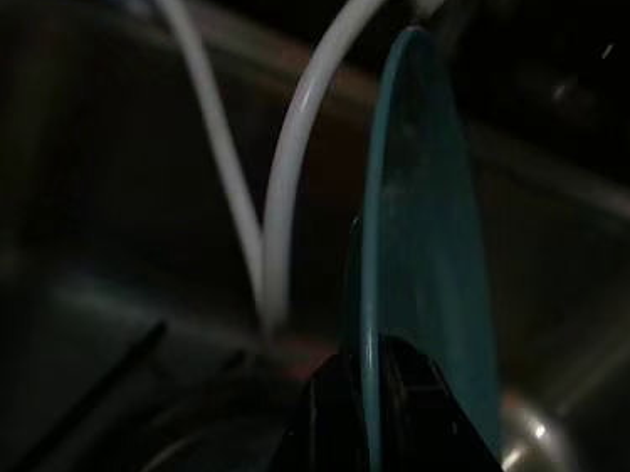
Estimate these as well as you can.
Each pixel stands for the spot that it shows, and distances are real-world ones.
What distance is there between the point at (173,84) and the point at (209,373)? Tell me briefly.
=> approx 0.192 m
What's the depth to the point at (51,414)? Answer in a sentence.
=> The depth is 0.393 m.
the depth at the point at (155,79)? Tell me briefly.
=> 0.357 m.
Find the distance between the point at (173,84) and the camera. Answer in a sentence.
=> It's roughly 0.359 m from the lens.
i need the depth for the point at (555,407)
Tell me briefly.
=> Maybe 0.513 m.
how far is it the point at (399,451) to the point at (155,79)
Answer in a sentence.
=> I'd say 0.314 m.
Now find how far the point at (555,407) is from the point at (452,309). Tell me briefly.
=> approx 0.325 m
